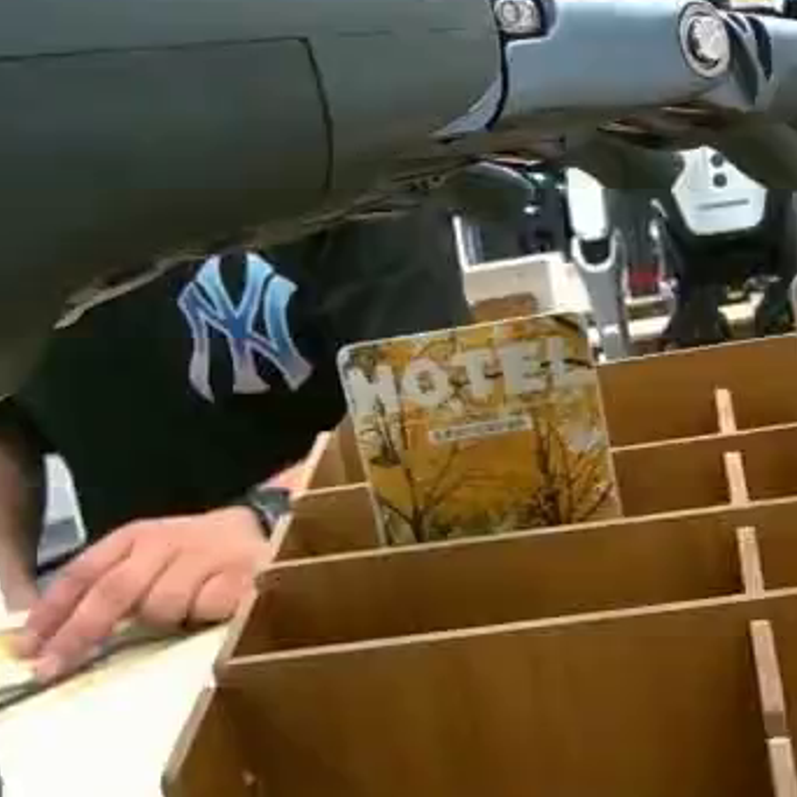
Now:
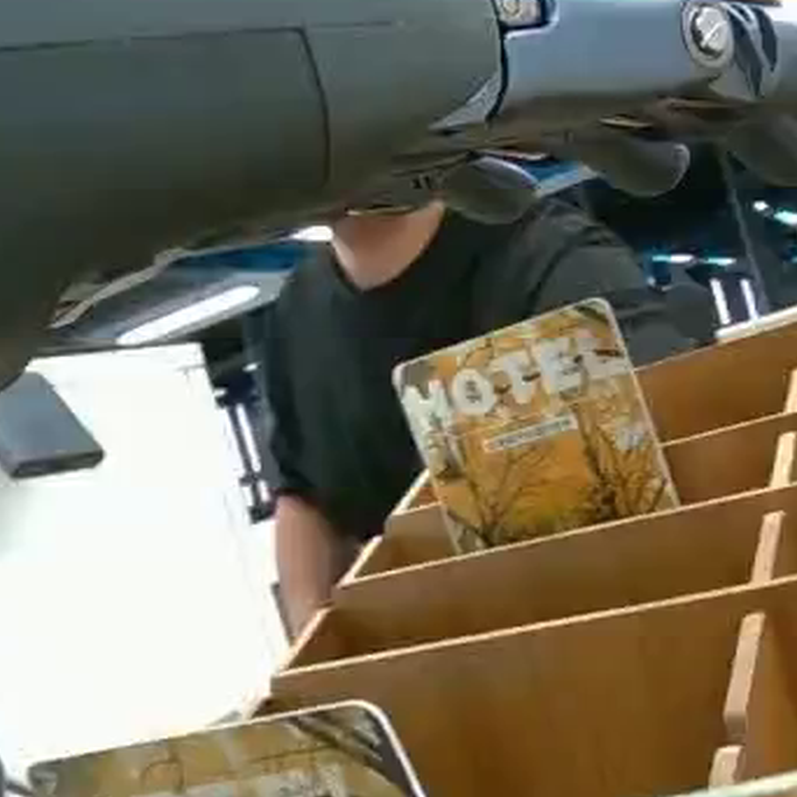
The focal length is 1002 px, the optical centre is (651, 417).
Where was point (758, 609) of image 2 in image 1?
[762, 617]
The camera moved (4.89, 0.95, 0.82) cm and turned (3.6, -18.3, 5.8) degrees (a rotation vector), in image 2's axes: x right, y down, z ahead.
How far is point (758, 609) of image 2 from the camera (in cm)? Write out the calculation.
Same point in image 1: (762, 617)
Lens distortion: small
With the camera's turn undone = (762, 617) rotated by (-3.6, 18.3, -5.8) degrees = (1141, 676)
Parallax in x = 1141 - 758 = 383 px
Pixels from centre = 1141 - 651 = 490 px
Depth = (focal length · move right - pixels from centre · move ahead) / parallax = (1002 · 4.89 - 490 · 0.82) / 383 = (4899.78 - 401.8) / 383 = 4497.98 / 383 = 11.7 cm
